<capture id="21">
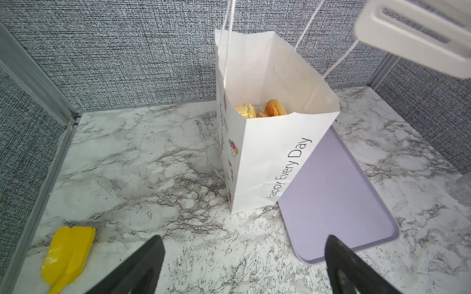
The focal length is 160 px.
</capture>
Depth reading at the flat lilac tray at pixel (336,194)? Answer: 42.5 centimetres
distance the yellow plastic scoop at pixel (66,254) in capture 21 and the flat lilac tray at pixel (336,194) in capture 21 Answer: 58.1 centimetres
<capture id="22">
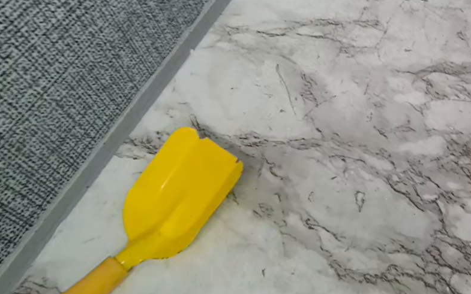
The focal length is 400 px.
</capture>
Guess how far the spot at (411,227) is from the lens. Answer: 27.4 centimetres
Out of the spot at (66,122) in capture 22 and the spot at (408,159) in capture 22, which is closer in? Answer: the spot at (408,159) in capture 22
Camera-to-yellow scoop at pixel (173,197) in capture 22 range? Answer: 33.2 centimetres
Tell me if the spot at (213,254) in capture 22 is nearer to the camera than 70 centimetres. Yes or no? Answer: yes
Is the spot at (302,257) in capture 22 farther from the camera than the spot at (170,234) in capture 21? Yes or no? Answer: no
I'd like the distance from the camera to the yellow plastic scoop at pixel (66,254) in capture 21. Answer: 29.9 centimetres
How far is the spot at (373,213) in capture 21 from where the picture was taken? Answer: 40.6 centimetres
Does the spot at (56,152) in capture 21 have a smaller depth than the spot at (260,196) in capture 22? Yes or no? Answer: no
